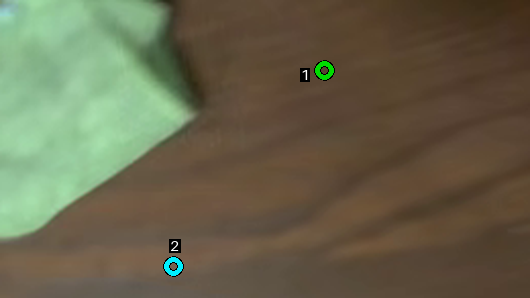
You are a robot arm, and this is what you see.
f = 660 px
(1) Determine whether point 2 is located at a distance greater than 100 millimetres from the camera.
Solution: yes
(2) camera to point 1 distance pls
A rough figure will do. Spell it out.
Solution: three hundred nineteen millimetres
